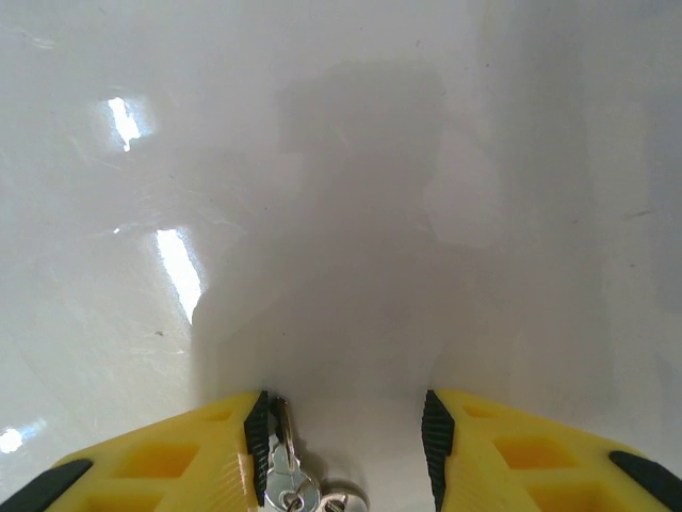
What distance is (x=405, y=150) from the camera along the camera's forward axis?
7.3 cm

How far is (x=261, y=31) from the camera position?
0.07 metres

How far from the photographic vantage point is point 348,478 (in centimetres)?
9.3

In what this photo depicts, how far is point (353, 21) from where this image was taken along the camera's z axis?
0.221 ft

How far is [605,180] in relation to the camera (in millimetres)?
73

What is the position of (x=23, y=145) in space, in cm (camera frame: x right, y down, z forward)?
(-5.7, -2.0, 7.5)

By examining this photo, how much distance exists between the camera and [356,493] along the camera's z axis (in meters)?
0.09

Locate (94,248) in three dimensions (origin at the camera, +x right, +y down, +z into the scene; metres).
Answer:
(-0.047, -0.001, 0.079)

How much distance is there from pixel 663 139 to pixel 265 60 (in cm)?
6.9

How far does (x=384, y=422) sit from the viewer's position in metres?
0.09

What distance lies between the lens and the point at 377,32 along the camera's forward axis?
0.07m

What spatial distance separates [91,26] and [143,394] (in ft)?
0.23

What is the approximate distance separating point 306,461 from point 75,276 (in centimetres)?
6.1

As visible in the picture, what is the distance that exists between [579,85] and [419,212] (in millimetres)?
33

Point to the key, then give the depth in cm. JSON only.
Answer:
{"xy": [283, 470], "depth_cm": 9.3}
